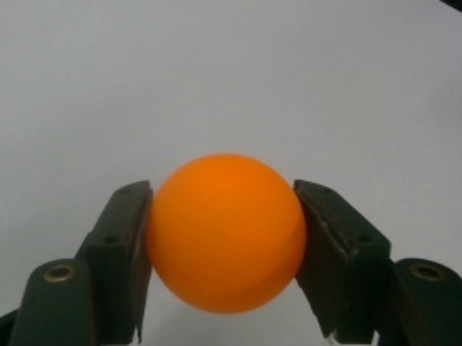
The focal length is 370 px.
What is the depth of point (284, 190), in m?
0.08
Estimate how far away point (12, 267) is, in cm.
15.7
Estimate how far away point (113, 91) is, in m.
0.23
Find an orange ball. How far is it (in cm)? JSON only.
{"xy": [227, 219], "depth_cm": 7.0}
